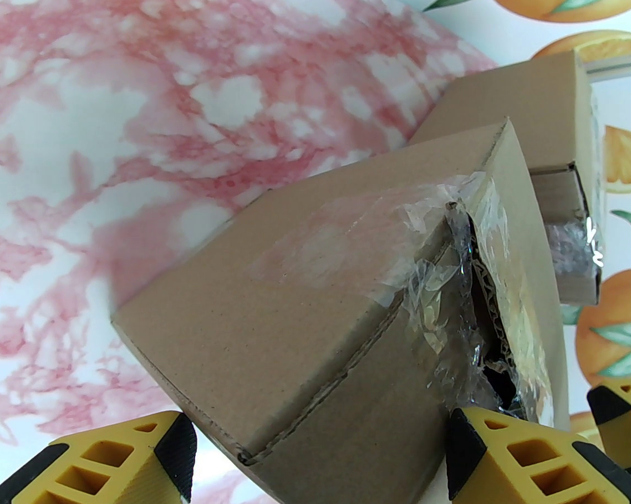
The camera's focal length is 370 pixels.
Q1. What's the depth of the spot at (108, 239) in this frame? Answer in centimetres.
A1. The camera is 18.0cm from the spot at (108, 239).

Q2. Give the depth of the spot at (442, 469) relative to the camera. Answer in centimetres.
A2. 8.9cm, roughly.

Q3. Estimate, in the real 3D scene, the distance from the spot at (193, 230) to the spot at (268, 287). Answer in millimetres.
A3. 118mm or so.

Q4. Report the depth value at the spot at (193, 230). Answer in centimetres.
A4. The spot at (193, 230) sits about 21.1cm away.

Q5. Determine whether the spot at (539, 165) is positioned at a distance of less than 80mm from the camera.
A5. no

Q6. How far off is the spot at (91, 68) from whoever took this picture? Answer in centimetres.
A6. Approximately 16.8cm.

